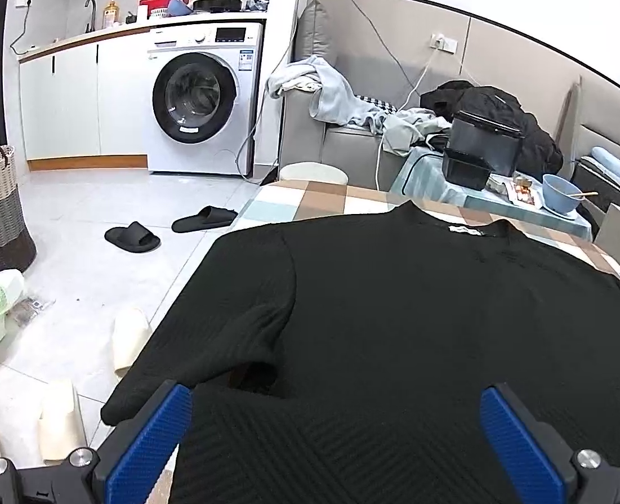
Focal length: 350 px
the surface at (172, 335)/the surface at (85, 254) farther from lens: surface at (85, 254)
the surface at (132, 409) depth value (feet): 0.7
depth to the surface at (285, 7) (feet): 6.2
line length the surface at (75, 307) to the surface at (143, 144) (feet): 5.2
